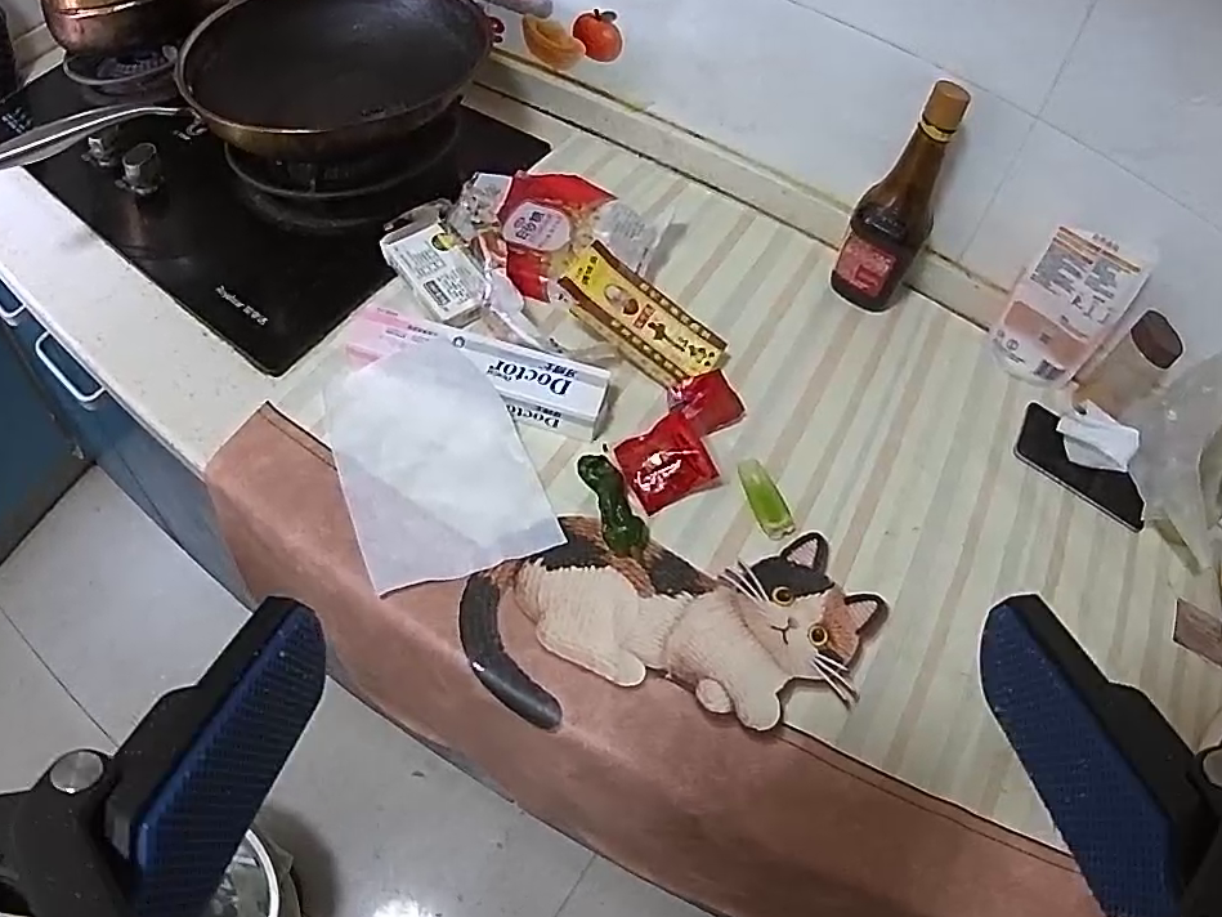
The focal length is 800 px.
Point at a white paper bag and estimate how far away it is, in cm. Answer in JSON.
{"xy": [439, 481], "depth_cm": 56.7}
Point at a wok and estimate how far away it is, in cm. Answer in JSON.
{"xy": [335, 59], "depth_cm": 74.2}
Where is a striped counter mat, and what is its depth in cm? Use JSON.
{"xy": [917, 396], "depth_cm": 70.5}
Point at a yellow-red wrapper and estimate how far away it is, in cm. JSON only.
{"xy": [638, 305], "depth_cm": 65.0}
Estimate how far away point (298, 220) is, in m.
0.697
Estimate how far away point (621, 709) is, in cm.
48.6
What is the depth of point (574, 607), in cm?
52.6
